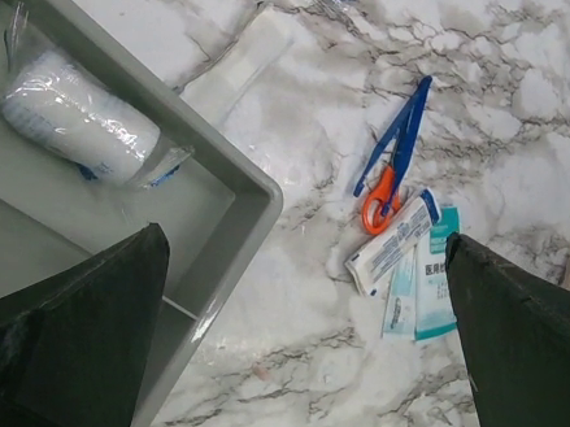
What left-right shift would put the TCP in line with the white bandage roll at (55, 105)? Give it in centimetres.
left by 9.3 cm
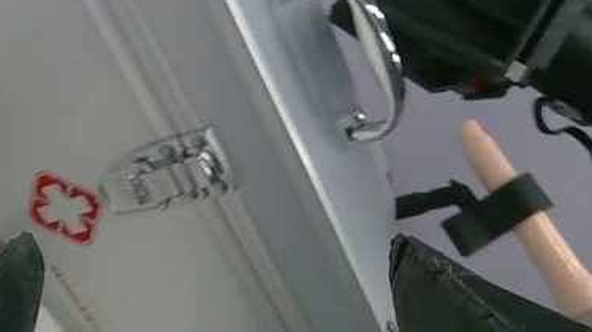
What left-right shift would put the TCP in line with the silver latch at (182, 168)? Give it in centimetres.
left by 1.6 cm
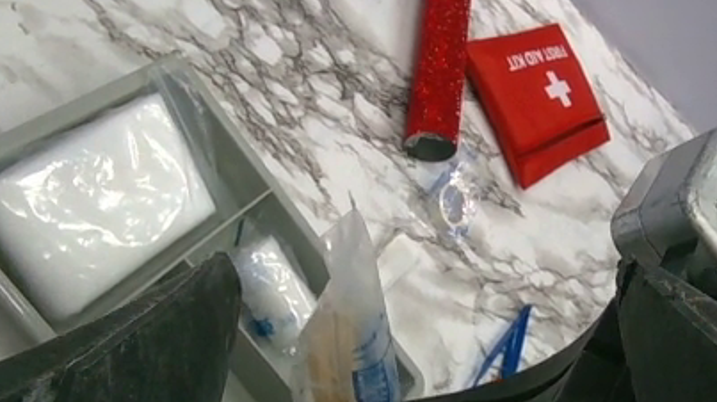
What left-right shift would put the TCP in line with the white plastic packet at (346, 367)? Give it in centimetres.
left by 3.3 cm
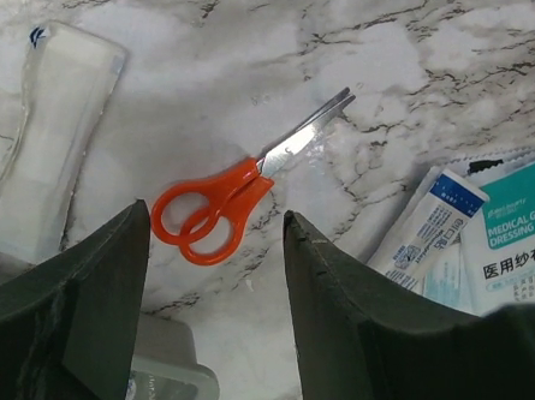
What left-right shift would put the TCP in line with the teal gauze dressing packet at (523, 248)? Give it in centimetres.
right by 13.7 cm
